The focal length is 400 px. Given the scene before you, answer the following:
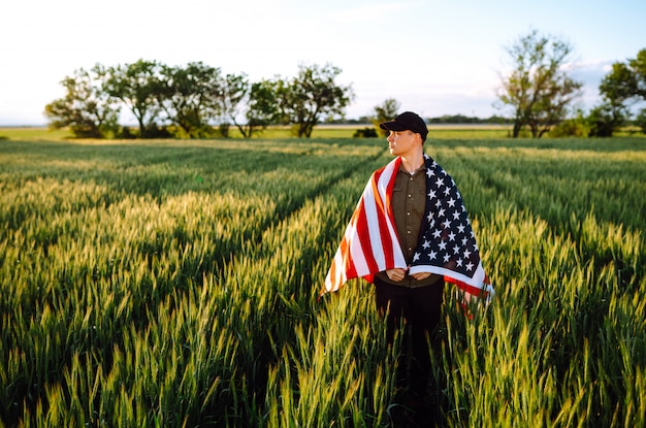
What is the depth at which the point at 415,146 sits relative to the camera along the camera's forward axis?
7.04 feet

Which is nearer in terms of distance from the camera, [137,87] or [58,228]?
[58,228]

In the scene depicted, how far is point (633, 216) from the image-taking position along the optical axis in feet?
15.4

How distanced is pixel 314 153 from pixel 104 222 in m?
15.9

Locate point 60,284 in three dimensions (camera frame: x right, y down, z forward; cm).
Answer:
(-181, 48, 276)

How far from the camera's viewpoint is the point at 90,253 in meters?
3.09

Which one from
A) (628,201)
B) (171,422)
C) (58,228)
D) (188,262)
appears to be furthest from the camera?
(628,201)

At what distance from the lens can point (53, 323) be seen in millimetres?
2020

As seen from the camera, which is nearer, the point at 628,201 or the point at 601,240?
the point at 601,240

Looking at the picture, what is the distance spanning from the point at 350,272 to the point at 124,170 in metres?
10.8

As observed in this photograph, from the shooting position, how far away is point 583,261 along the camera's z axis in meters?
3.37

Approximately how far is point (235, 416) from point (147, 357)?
41cm

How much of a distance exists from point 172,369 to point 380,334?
98 cm

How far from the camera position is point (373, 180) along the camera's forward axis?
2.23 m

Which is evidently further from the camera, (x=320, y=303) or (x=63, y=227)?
(x=63, y=227)

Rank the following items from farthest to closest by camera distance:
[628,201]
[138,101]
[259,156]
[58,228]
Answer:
[138,101], [259,156], [628,201], [58,228]

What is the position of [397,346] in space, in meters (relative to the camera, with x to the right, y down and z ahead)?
(0.40, 0.70, 2.14)

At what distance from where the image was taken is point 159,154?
1861cm

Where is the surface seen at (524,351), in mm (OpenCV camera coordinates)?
(773, 526, 1538)

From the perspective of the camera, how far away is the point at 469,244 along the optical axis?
83.8 inches

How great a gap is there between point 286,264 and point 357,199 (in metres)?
3.53

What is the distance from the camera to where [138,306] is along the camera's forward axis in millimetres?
2404

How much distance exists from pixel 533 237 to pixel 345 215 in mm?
2421
